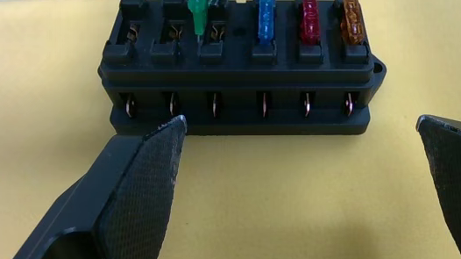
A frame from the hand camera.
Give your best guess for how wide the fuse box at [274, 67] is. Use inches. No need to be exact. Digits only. 2
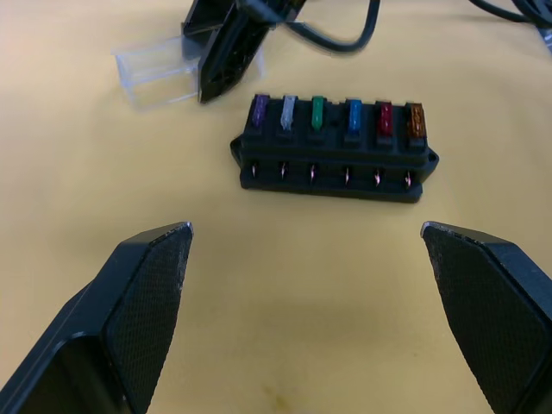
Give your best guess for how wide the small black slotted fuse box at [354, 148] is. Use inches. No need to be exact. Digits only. 2
